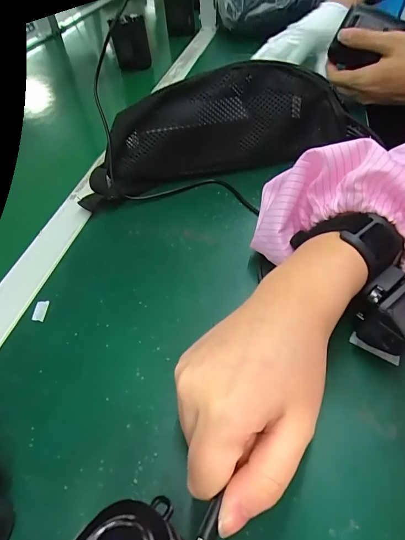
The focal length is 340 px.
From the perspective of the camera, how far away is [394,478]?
0.19 meters

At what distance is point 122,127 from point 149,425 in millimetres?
291

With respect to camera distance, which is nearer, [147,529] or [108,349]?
[147,529]

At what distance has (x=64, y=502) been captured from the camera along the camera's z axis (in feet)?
0.62

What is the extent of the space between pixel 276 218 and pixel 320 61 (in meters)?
0.44

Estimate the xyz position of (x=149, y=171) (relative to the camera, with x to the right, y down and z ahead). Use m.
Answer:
(-0.059, -0.110, 0.376)

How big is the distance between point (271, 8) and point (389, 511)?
0.81 meters

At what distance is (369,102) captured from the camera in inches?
18.12

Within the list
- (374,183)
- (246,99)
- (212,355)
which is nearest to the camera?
(212,355)

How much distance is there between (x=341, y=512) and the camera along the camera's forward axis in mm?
178

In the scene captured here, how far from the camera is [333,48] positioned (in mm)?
463

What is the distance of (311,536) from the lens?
0.17 metres

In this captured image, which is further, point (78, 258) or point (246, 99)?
point (246, 99)

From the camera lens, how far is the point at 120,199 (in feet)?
1.20

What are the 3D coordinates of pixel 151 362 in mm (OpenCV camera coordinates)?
(-37, 67, 244)

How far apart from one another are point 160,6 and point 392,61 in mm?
564

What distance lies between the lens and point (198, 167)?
1.266 ft

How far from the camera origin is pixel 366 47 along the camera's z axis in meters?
0.43

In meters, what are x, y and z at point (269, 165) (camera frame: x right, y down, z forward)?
(0.079, -0.123, 0.397)

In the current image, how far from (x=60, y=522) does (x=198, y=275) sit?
0.19 m

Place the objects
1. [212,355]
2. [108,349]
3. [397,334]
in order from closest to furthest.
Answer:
[212,355]
[397,334]
[108,349]

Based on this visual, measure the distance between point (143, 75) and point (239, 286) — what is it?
59.1cm

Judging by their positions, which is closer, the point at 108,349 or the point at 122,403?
the point at 122,403
